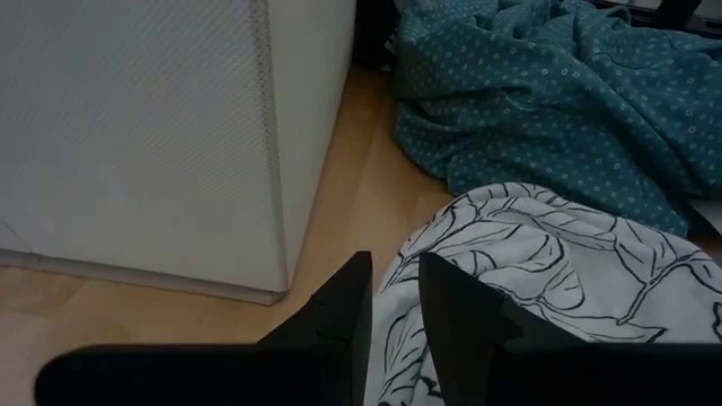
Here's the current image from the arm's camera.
how about the cloth @ (x=605, y=275), up or down from the tool axis in the gripper cam?
down

Sideways move to line up with the cloth @ (x=605, y=275), please.
right 119 millimeters

Along the gripper's pointing direction, how far is the fingertip plane from the cloth @ (x=605, y=275)?
around 73 millimeters

